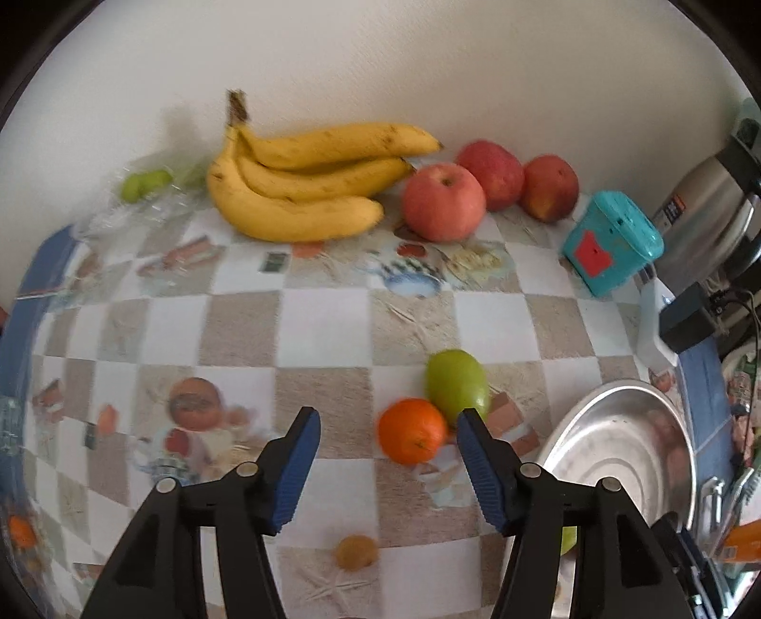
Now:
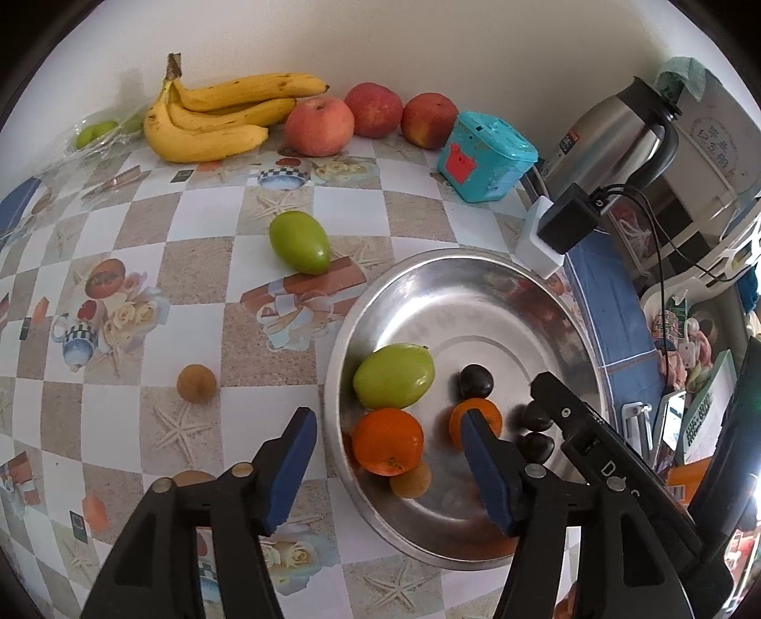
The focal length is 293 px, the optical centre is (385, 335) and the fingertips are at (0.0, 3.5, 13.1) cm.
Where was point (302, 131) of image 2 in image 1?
[428, 212]
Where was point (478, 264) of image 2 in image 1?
[624, 391]
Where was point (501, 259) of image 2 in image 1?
[644, 384]
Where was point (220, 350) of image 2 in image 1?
[376, 512]
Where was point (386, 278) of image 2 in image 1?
[561, 431]
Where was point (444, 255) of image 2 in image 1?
[604, 391]
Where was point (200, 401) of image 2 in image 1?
[363, 568]
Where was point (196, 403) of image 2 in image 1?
[358, 570]
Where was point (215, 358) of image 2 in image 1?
[371, 520]
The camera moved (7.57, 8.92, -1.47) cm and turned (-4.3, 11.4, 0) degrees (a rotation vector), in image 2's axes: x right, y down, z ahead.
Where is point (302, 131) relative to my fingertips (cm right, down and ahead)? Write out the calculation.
Same point in image 1: (428, 212)
Lens distortion: too large to triangulate
Depth by eye ≈ 23.0 cm
Right of the camera ≈ -8.2 cm
Down from the camera ≈ -20.2 cm
From the fingertips = (right, down, depth) - fingertips = (-8.2, -20.2, 23.0) - (0.0, 3.5, 13.1) = (-8.2, -23.7, 9.9) cm
Between the fingers? no
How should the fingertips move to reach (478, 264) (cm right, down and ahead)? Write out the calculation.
Same point in image 1: (624, 391)
Lens distortion: too large to triangulate
Depth by eye ≈ 22.5 cm
Right of the camera ≈ 7.6 cm
Down from the camera ≈ -5.8 cm
From the fingertips = (right, down, depth) - fingertips = (7.6, -5.8, 22.5) - (0.0, 3.5, 13.1) = (7.6, -9.3, 9.4) cm
Between the fingers? no
